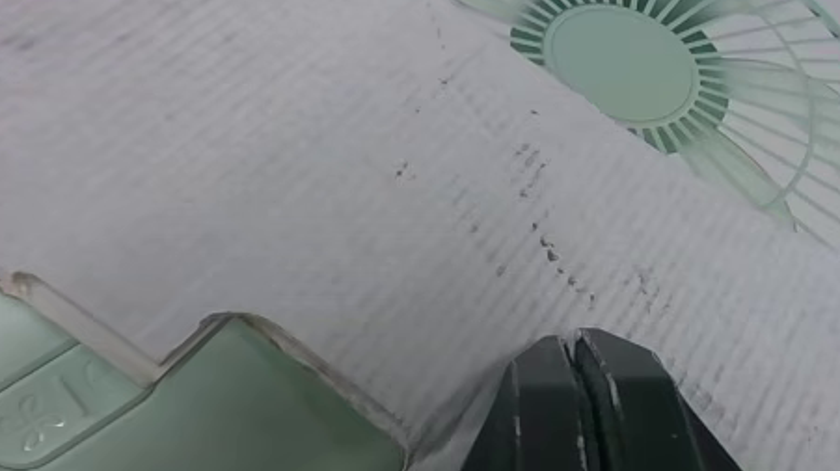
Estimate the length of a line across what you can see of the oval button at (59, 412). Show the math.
Physical size ≈ 1.1 cm
Endpoints: (33, 370), (77, 442)
Size in pixels = √((77 - 33)² + (442 - 370)²) = 84 px
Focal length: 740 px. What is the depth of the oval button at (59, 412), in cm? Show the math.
Distance = focal length × physical size / size in pixels = 740 × 1.1 / 84 = 9.7 cm
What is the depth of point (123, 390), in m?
0.092
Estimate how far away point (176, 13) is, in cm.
11.4
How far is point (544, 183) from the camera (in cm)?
11.6
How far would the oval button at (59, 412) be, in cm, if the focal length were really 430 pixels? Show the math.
Distance = focal length × physical size / size in pixels = 430 × 1.1 / 84 = 5.6 cm
